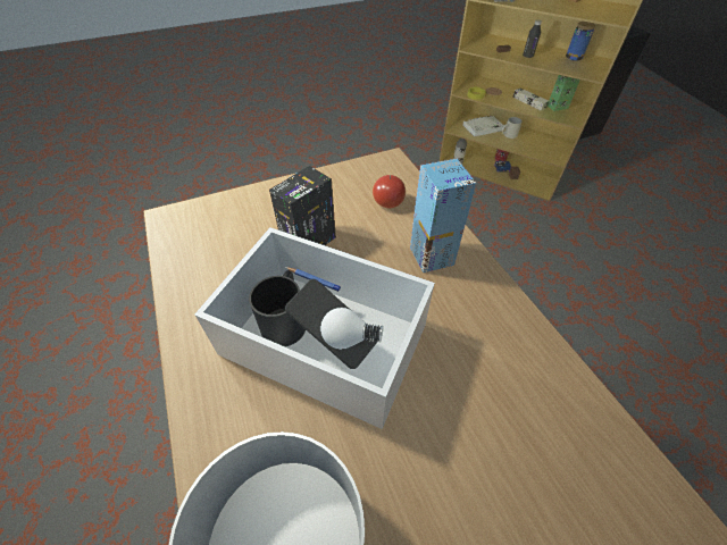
### depth of the box near (441,214)
No need to be exact.
0.67 m.

### depth of the mug near (274,302)
No need to be exact.
0.70 m.

### depth of the spot at pixel (344,376)
No need to be exact.
0.52 m.

